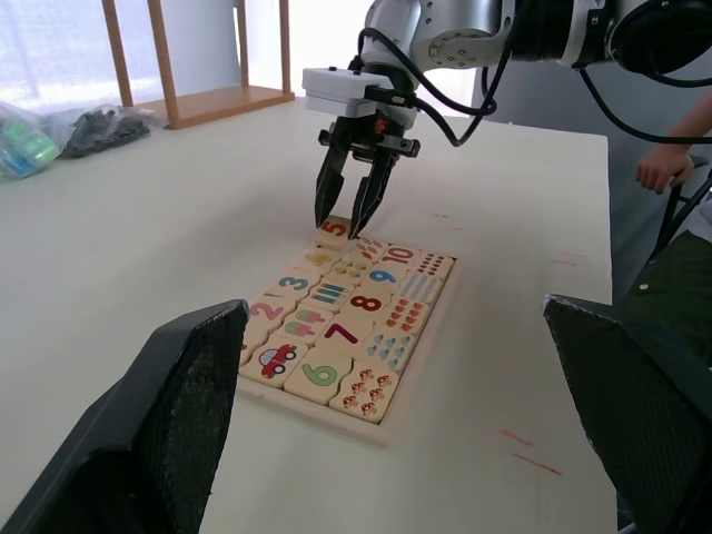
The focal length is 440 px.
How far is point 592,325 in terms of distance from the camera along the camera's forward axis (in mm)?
83

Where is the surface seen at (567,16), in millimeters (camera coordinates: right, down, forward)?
(156, -184, 315)

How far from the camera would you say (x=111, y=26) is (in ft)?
2.192

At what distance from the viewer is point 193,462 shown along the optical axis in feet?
0.231

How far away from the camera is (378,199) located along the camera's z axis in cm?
38.3

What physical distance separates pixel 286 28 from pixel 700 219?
35.24 inches

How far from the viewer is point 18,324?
27.1 cm

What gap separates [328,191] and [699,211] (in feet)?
2.942

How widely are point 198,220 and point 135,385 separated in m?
0.368

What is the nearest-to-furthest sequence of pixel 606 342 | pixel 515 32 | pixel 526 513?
pixel 606 342 < pixel 526 513 < pixel 515 32

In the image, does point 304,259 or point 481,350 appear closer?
point 481,350

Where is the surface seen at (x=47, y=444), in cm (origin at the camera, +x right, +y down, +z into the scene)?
(-14.1, 8.1, 19.9)

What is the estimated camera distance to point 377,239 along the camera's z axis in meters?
0.389

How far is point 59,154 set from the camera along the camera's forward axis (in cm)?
55.7

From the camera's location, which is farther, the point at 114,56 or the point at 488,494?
the point at 114,56

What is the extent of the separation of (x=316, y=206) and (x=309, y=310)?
5.07 inches

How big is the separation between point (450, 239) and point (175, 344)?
34.6 cm

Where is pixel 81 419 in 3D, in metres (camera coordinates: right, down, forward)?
(-0.038, 0.021, 0.061)

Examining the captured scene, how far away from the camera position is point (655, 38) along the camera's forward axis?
0.293 metres

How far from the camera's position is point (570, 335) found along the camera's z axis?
91 mm

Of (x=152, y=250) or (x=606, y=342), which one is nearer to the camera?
(x=606, y=342)

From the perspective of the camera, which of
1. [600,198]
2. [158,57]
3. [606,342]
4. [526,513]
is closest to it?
[606,342]

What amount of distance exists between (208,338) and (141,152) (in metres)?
0.596
